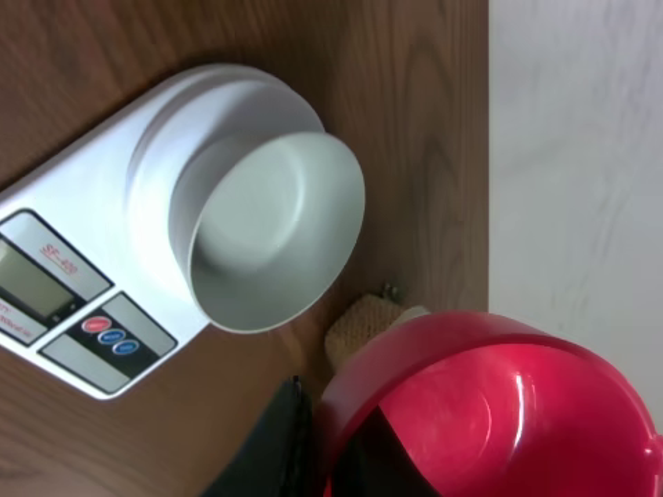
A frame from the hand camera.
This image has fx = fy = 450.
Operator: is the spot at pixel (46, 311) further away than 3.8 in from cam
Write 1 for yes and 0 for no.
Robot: 1
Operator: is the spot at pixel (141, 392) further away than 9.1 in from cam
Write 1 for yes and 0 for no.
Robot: 1
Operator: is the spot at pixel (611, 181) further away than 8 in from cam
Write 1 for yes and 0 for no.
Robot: 1
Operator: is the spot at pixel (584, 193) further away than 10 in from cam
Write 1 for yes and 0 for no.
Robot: 1
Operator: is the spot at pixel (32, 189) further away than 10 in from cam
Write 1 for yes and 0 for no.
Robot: 0
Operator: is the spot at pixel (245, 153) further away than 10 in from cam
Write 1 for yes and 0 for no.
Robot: 0
